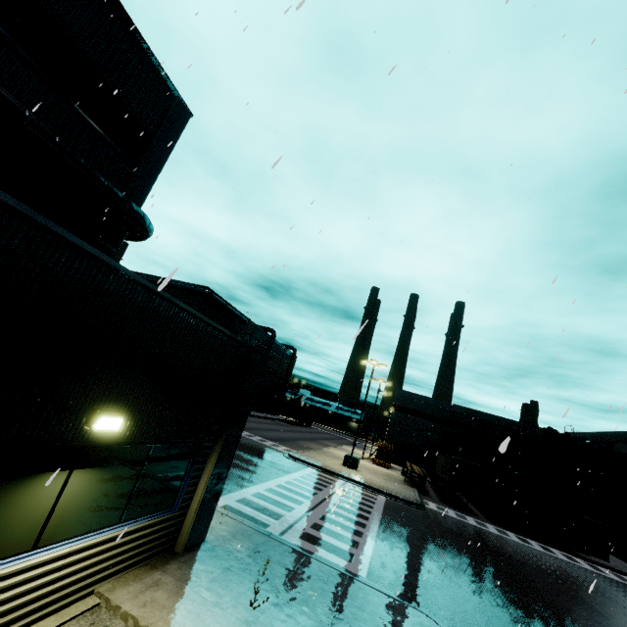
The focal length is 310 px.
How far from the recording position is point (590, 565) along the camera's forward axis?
21453 millimetres

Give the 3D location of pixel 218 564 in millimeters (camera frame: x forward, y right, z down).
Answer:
(7215, -2176, 5783)

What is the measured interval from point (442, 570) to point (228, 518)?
8589mm

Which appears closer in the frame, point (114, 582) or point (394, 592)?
point (114, 582)

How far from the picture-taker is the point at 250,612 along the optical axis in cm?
600

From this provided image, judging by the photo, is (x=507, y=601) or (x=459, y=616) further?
(x=507, y=601)

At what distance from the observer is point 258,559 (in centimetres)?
797

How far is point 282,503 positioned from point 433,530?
953 cm

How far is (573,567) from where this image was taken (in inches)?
761

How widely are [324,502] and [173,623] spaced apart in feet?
39.9

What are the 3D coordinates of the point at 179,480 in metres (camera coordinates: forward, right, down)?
(7.12, -3.04, 3.80)

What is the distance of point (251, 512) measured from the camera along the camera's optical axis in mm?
11594

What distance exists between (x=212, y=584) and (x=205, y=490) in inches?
70.8

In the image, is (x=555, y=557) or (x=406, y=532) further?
(x=555, y=557)

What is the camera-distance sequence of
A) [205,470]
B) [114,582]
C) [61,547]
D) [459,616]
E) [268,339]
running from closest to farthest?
[61,547], [114,582], [205,470], [459,616], [268,339]

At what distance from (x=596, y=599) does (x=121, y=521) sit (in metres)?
21.1

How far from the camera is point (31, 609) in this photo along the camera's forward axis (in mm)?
4414

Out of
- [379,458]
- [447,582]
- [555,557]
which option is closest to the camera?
[447,582]

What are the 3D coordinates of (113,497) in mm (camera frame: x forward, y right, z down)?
(5492, -3510, 3218)

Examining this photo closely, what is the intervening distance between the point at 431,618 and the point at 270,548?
4377mm

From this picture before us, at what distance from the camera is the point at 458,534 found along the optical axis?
1838cm

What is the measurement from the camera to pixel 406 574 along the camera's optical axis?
10.6m

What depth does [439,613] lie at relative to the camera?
28.7 ft
